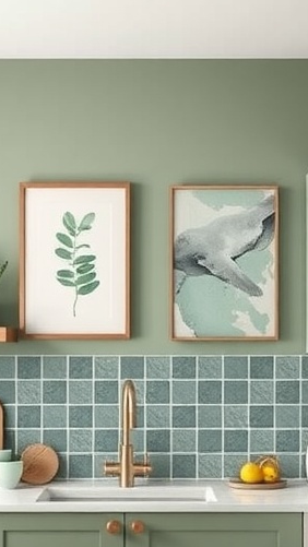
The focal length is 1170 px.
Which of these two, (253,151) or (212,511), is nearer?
(212,511)

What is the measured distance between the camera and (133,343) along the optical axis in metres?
4.44

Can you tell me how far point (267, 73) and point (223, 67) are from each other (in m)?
0.17

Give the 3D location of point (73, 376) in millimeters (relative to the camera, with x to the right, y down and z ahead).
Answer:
(-306, 390, 4436)

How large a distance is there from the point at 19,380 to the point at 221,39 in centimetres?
146

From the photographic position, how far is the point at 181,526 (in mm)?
3784

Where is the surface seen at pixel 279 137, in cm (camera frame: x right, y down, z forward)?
(47, -51, 448)

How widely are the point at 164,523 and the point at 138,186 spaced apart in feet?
4.40

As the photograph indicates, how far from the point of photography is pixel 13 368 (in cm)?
444

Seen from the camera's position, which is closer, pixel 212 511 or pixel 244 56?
pixel 212 511

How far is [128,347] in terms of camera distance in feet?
14.6

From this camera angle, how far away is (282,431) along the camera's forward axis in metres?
4.43

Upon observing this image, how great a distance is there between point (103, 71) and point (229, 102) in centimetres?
49

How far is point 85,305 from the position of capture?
441 centimetres

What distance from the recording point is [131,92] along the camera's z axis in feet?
14.8

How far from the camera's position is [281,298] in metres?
4.44

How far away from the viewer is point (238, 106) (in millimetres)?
4492

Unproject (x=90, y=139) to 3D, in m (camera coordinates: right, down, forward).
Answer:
(-0.24, -0.51, 4.48)

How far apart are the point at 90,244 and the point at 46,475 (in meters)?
0.89

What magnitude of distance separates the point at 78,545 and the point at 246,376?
1025mm

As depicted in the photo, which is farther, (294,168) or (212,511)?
(294,168)
